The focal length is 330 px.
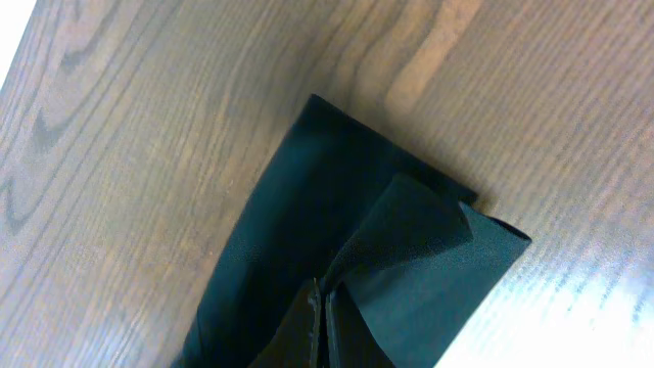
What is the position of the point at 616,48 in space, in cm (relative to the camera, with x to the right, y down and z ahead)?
(14.5, -6.6, 16.3)

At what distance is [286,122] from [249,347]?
0.528ft

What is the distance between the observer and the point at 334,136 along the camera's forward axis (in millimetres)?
210

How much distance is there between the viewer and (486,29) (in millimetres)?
182

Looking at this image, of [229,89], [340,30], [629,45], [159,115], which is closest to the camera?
[629,45]

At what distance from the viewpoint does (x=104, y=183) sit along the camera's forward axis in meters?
0.281

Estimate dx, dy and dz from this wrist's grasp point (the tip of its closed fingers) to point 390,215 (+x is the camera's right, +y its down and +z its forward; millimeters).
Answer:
(39, -16, 98)

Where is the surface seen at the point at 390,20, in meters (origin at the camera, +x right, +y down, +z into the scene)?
(0.040, -0.097, 0.199)

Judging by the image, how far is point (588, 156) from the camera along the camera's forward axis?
0.549ft

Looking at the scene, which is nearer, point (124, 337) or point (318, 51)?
point (318, 51)

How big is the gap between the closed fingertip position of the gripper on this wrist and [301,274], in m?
0.130

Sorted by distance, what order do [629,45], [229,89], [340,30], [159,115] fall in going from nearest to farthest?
[629,45], [340,30], [229,89], [159,115]

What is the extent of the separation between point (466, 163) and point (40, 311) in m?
0.394

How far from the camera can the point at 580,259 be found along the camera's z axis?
6.66 inches

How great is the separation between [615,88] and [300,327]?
19.4 cm

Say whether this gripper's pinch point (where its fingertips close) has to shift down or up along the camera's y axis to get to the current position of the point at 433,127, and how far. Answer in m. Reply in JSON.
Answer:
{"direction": "up", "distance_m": 0.067}

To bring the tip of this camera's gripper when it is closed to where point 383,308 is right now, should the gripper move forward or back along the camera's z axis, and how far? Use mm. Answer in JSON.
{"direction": "forward", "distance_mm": 100}

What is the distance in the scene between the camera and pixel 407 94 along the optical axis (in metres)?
0.197

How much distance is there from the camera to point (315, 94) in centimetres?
21.6

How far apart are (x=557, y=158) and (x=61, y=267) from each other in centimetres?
39.5

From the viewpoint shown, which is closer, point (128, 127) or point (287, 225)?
point (287, 225)

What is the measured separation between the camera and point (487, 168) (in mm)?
183

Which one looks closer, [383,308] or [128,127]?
[383,308]

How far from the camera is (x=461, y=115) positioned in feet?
0.613

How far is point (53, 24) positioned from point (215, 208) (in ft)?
0.780

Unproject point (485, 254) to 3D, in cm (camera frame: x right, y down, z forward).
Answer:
(8.8, 3.9, 18.0)

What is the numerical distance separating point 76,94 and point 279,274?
244 millimetres
